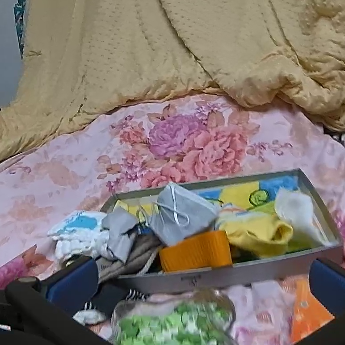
Q: The orange sock at (195, 249) — how wide is it in reality?
A: ~1.5 inches
